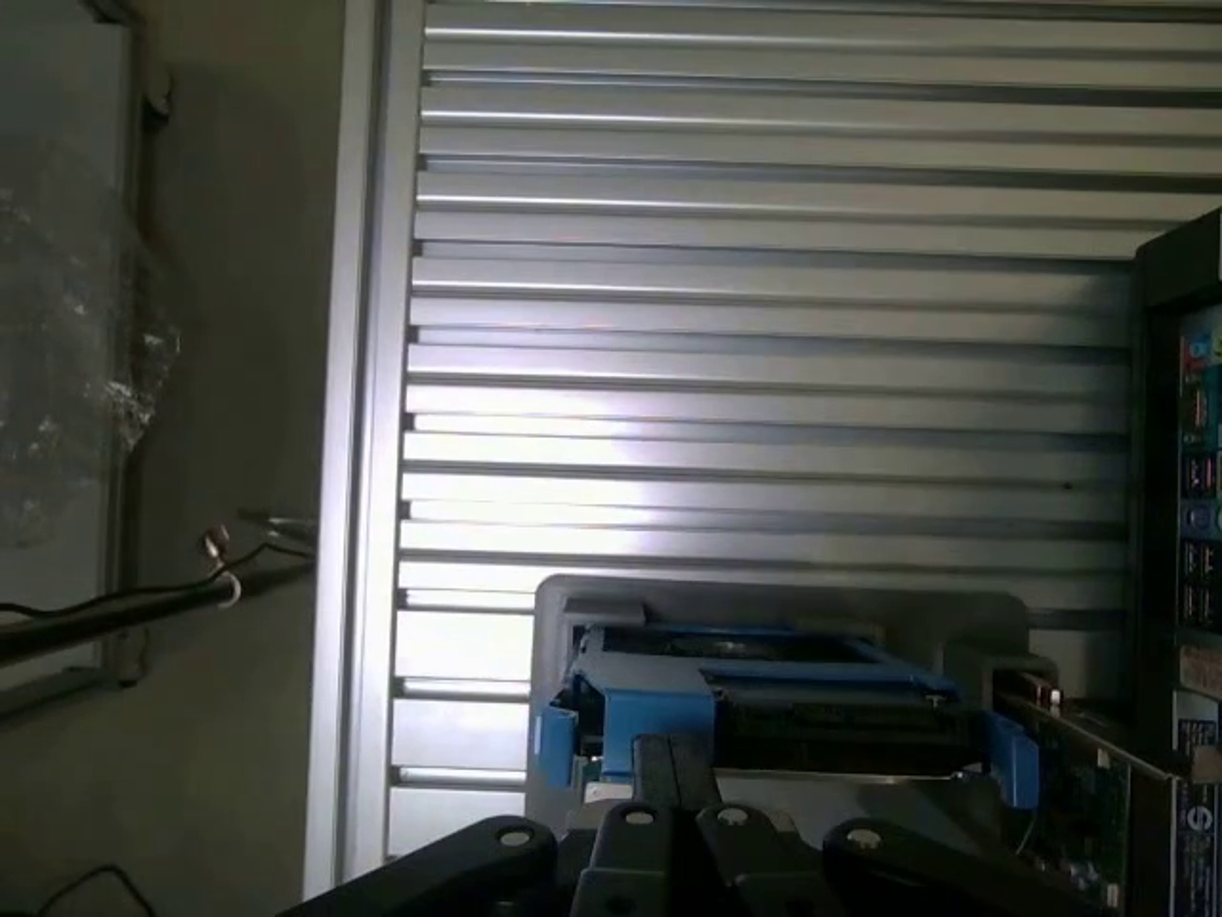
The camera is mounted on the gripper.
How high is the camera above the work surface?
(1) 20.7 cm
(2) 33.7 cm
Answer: (2) 33.7 cm
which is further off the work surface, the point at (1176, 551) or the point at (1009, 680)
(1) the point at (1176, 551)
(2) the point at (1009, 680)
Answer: (2) the point at (1009, 680)
